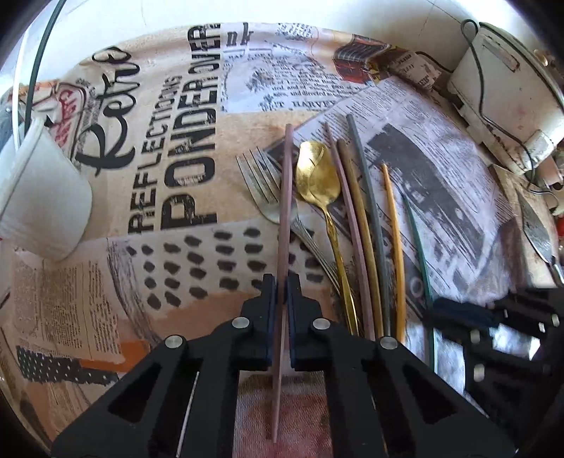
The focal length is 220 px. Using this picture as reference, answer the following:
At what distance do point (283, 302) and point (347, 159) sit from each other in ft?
0.40

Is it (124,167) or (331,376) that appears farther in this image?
(124,167)

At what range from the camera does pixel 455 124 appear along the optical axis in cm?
23.9

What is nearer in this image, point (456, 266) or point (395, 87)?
point (456, 266)

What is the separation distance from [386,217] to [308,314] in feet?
0.35

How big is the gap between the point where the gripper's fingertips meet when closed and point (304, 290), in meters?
0.01

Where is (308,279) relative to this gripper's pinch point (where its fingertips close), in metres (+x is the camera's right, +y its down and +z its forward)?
(0.016, -0.002, 0.001)

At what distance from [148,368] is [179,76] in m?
0.29

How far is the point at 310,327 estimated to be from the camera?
76 millimetres

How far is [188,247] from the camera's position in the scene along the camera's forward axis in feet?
0.43

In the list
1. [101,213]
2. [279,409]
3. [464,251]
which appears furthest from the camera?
[464,251]

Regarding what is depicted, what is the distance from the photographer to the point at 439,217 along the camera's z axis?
16.2 cm

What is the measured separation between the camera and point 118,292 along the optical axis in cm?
11.2

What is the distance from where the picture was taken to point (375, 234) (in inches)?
5.69

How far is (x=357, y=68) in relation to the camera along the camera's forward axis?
24.9 cm

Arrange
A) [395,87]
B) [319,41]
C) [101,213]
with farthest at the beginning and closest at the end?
1. [395,87]
2. [319,41]
3. [101,213]

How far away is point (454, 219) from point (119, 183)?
308 millimetres

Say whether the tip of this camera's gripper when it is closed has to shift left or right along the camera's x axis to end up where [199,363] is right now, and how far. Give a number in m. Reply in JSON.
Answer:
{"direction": "left", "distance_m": 0.029}

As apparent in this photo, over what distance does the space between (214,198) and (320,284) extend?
9.2cm

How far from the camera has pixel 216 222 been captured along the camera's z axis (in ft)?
0.46

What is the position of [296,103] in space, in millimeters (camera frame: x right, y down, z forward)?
(14, -124, 193)

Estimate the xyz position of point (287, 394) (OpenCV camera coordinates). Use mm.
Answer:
(3, 102, 103)

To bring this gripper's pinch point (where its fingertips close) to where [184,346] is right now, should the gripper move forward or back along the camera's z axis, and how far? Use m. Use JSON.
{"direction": "back", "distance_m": 0.069}

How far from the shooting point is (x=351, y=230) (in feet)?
0.47

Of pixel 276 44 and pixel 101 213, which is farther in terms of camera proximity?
pixel 276 44

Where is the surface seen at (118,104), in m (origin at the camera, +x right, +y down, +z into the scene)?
(-0.205, -0.153, 0.179)

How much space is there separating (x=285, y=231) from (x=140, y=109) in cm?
21.0
